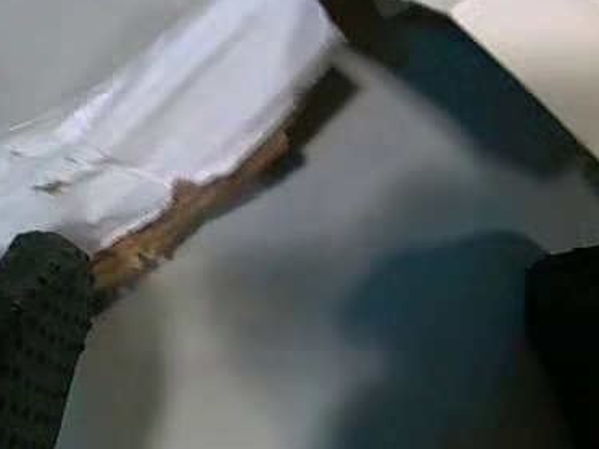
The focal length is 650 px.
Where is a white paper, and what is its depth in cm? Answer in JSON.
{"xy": [90, 173], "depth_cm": 9.7}
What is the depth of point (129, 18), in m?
0.137
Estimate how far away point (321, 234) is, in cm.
10.6
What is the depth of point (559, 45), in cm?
7.1
